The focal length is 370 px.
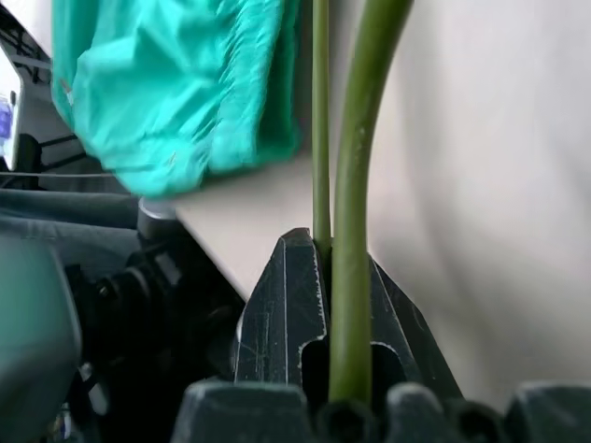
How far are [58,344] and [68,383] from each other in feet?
0.119

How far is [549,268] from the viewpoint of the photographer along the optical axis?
0.288 ft

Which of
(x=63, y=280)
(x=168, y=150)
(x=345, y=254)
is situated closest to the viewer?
(x=345, y=254)

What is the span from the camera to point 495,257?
0.095 metres

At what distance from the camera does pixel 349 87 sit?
6.1 cm

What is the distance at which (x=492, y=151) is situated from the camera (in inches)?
3.76

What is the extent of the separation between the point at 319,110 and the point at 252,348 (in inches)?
2.49

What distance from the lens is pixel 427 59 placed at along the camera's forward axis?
0.349 ft

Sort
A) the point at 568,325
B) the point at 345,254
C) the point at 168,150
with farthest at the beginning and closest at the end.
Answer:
1. the point at 168,150
2. the point at 568,325
3. the point at 345,254

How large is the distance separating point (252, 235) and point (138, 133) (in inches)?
3.67

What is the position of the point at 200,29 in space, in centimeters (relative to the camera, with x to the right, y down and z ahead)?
(-4.0, -8.1, 15.5)

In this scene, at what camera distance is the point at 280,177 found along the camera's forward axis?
0.135 meters

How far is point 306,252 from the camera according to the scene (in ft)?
0.247

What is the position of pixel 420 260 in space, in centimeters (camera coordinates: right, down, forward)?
(3.6, 1.1, 10.6)

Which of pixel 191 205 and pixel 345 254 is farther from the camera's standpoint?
pixel 191 205

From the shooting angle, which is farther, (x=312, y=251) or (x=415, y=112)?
(x=415, y=112)

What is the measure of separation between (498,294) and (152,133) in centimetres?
16.1

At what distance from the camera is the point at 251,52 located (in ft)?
0.430

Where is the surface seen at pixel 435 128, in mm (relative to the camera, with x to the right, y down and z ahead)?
(40, -26, 105)

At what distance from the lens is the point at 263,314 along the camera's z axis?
65mm

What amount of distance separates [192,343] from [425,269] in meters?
0.261

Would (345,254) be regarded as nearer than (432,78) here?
Yes
